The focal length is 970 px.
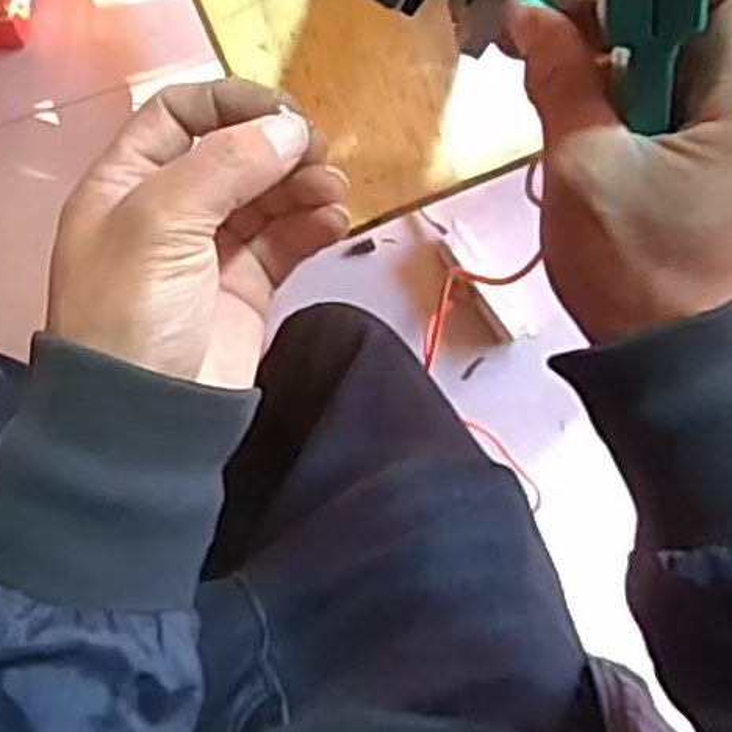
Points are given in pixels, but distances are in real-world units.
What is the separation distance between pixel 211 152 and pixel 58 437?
97 millimetres

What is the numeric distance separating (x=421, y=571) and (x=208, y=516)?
0.894 feet

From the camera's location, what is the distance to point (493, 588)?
1.961 feet

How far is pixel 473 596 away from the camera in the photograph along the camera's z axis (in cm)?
59.0

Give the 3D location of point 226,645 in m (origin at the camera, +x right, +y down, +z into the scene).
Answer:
(-0.076, 0.141, 0.541)

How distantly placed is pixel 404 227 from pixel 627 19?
701 millimetres

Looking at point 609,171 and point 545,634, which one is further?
point 545,634

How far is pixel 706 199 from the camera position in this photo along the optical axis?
0.291 metres

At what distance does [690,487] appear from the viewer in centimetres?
33.5

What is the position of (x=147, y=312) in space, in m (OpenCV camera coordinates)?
(-0.066, -0.017, 0.286)

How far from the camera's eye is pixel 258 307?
1.143ft

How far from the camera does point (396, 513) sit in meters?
0.602

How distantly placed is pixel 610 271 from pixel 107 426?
6.39 inches

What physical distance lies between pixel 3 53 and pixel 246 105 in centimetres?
75.4

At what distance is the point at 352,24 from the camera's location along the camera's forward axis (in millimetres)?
421

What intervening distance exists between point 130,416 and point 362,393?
399 mm

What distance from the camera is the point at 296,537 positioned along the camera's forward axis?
0.582 meters

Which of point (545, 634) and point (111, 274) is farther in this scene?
point (545, 634)

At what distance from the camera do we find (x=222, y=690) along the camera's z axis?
53.3 centimetres

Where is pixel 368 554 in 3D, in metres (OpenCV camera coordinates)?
(-0.002, 0.102, 0.588)

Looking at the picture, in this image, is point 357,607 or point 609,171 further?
point 357,607
